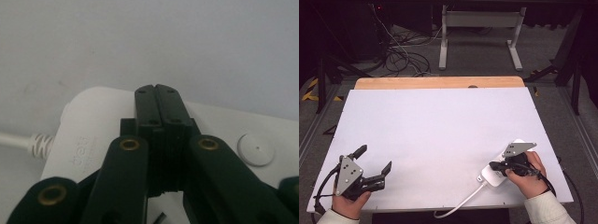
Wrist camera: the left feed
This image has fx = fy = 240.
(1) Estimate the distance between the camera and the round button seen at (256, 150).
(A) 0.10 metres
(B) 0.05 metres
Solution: (A)
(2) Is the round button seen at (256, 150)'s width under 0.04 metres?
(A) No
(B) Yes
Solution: (B)
